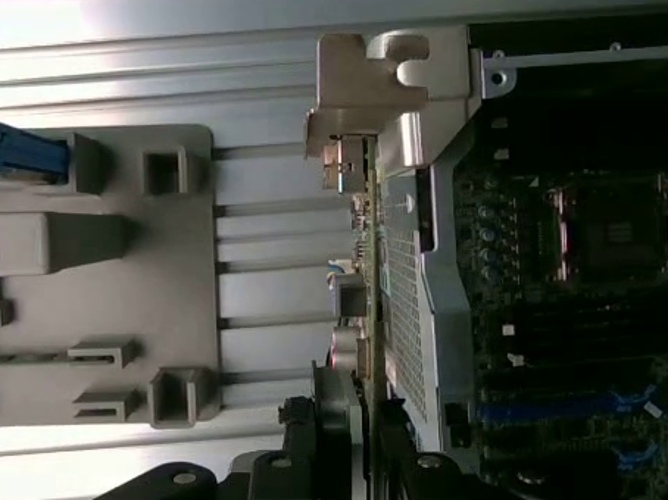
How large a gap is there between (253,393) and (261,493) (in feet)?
1.069

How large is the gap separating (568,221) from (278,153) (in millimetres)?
203

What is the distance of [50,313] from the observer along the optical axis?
394 millimetres

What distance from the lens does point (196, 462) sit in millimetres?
412

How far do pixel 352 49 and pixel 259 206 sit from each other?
27.9 cm

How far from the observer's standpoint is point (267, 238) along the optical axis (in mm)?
405

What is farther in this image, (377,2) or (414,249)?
(377,2)

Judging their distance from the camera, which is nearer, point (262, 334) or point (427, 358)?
point (427, 358)

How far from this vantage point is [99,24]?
0.391 meters

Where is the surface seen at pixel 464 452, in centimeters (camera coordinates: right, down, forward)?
(5.5, 8.6, 24.9)

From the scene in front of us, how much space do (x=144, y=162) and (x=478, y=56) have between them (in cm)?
21.3

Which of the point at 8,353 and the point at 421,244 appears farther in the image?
the point at 8,353

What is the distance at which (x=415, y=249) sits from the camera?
0.268 meters

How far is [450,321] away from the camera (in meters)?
0.245

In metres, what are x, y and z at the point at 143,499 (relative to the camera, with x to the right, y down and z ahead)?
(-0.031, 0.040, 0.091)

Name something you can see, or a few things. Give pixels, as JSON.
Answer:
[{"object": "gpu", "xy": [362, 268]}]

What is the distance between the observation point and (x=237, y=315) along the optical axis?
40.8 cm

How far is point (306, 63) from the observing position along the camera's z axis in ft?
1.310
